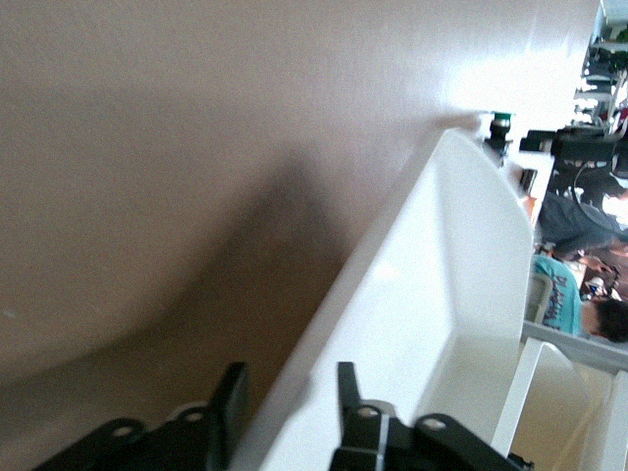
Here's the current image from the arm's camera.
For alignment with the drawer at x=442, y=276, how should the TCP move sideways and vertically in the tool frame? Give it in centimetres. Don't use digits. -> right by twelve centimetres, up by two centimetres
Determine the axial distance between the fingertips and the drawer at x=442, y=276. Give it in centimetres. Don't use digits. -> sixteen centimetres
